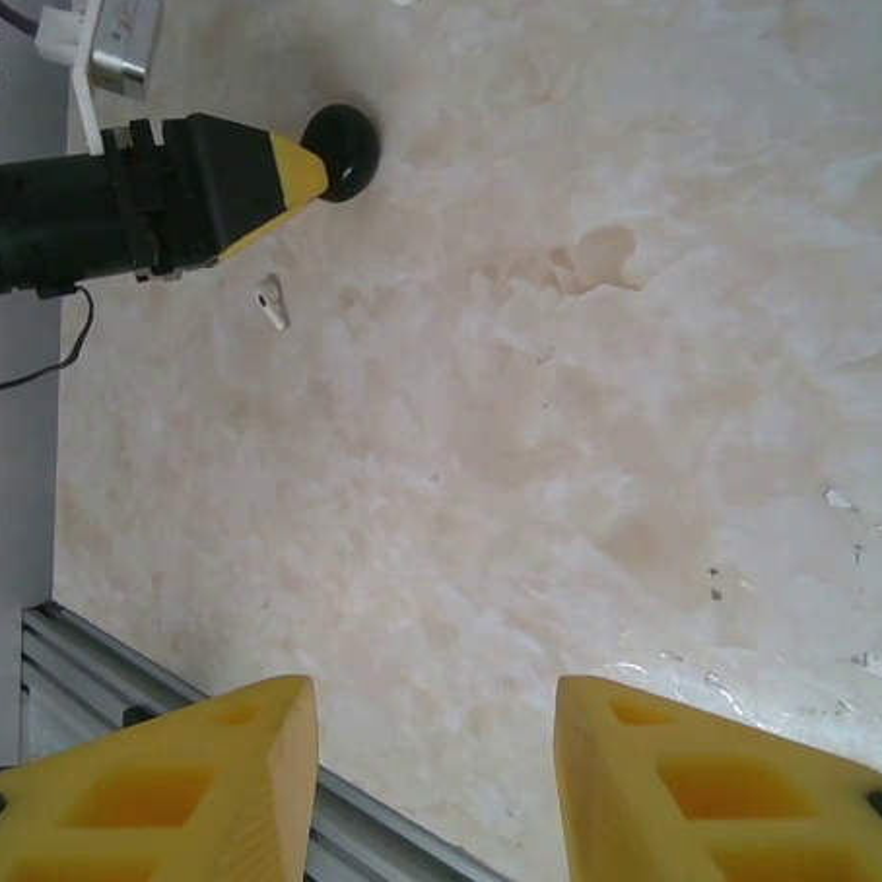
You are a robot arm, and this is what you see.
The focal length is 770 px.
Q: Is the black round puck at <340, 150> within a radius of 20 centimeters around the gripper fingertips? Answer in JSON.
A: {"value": false}
